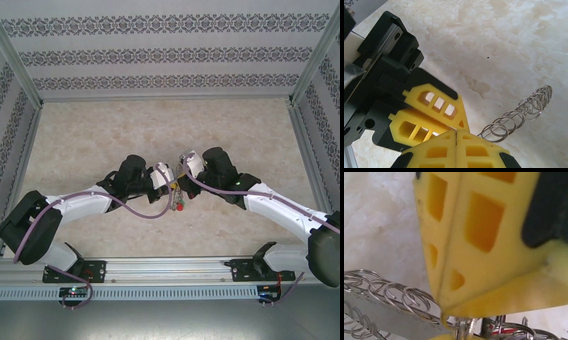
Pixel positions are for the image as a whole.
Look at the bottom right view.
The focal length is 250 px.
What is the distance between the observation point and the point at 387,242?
281 mm

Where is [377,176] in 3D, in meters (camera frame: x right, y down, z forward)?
(-0.112, -0.114, 0.354)

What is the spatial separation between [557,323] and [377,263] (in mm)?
185

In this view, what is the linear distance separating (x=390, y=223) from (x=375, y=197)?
0.187 ft

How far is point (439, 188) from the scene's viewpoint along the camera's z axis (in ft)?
0.213

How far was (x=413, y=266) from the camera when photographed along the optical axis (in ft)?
0.844

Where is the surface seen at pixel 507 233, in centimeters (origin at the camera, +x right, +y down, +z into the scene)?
(0.9, -0.4, 4.1)

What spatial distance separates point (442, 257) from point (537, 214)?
3.1cm

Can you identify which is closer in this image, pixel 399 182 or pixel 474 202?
pixel 474 202

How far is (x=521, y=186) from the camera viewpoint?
3.8cm

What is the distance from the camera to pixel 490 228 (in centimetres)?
5.0

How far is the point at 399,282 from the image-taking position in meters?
0.248

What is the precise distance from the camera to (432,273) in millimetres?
67

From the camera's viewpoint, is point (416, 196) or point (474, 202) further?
point (416, 196)

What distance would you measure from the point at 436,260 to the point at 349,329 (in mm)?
197

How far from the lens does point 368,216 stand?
0.310 m

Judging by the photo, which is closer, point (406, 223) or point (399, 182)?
point (406, 223)

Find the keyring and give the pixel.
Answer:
(375, 293)
